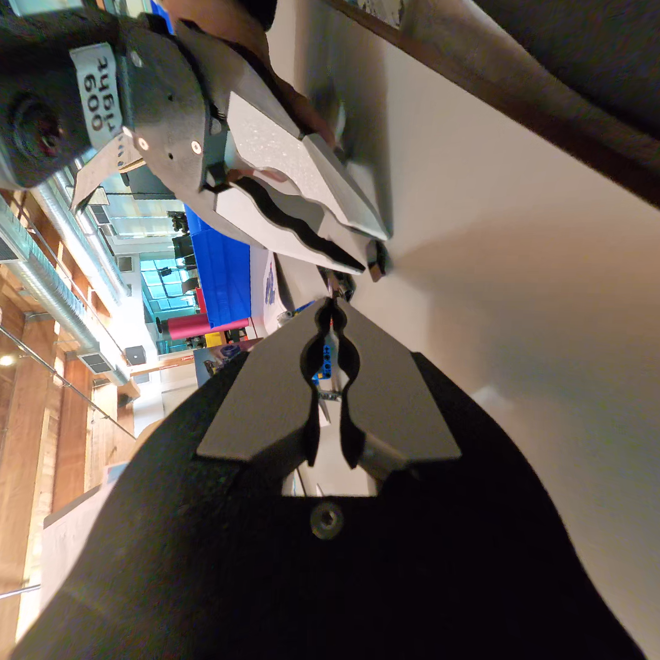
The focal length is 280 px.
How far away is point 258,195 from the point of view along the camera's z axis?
167 mm

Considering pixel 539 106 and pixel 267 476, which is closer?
pixel 267 476

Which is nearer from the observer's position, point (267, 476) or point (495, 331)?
point (267, 476)

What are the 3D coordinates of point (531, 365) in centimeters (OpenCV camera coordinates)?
(7.3, 1.3, 10.0)

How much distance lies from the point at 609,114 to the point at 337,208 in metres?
0.101

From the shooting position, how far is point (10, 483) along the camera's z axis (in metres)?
3.312

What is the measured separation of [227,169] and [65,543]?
30.18 inches

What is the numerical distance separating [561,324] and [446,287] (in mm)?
48

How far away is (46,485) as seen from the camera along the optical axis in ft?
13.392

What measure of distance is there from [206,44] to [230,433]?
6.49 inches

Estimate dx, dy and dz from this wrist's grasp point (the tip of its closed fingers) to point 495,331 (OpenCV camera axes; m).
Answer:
(0.066, 0.015, -0.042)

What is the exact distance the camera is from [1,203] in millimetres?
2911

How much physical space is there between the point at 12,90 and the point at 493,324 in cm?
19.6

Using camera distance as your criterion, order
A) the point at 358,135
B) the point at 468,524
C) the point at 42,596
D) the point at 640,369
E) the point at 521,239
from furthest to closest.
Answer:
the point at 42,596 > the point at 358,135 > the point at 521,239 > the point at 640,369 > the point at 468,524

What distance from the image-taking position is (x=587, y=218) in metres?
0.079

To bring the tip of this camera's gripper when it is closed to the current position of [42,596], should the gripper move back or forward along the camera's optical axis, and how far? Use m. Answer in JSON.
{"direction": "forward", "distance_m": 0.358}

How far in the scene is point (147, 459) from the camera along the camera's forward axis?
0.064 meters

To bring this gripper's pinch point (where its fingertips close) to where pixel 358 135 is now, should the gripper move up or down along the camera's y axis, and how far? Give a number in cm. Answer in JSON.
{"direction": "up", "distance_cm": 10.2}

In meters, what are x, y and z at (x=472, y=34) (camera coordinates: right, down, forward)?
(0.061, -0.126, 0.118)

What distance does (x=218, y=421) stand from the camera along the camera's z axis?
0.072 meters

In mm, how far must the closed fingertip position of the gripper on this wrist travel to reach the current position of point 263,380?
77

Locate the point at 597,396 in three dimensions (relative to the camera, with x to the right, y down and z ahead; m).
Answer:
(0.081, 0.020, 0.084)

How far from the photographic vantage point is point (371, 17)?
16.2 centimetres

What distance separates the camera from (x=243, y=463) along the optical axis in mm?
63

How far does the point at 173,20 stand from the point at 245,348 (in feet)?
1.524

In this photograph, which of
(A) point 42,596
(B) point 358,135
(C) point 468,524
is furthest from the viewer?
(A) point 42,596

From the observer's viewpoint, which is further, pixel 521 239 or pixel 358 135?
pixel 358 135
